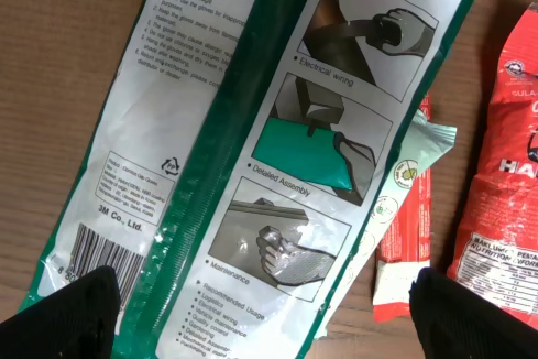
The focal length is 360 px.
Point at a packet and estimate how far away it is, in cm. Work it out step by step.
Position in the image: (209, 198)
Opposite edges: (118, 72), (375, 194)
Apparent size = √((375 − 118)² + (194 − 72)²) = 284 px
Actual size ≈ 12.6 cm
Depth = focal length × actual size / apparent size = 360 × 12.6 / 284 = 16.0 cm
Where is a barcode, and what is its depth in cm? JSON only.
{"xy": [97, 252], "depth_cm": 16.5}
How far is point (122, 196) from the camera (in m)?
0.161
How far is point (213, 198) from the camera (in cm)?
15.5
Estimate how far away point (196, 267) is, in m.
0.158
